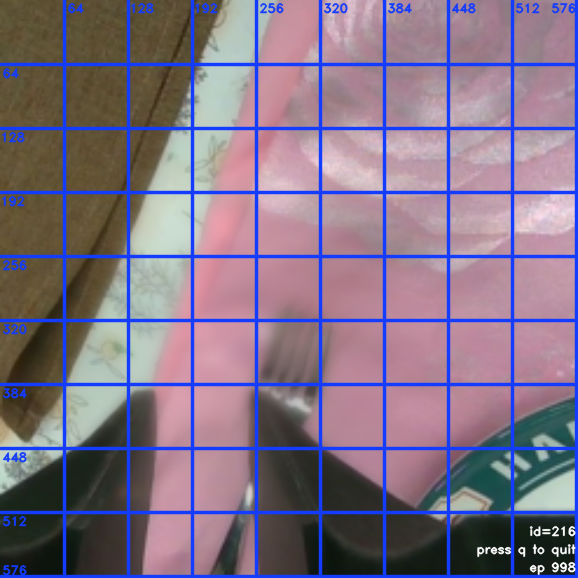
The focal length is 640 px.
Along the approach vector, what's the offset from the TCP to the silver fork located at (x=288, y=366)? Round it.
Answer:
6 cm.
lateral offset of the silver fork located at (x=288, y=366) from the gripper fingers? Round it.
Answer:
3 cm to the right.
